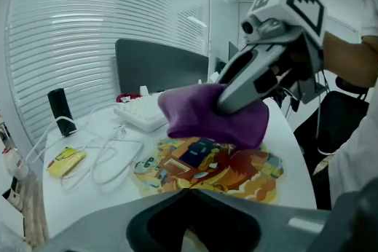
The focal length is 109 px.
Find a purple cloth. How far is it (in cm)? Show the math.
Position in the image: (207, 118)
Edge pixels: (208, 138), (218, 83)
Size in the image = √((218 − 208)² + (138 − 83)²) = 56 px
Real size ≈ 6.6 cm
Depth = focal length × real size / size in the image = 109 × 6.6 / 56 = 12.8 cm
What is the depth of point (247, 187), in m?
0.118
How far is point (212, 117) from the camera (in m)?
0.123
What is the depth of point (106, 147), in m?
0.171
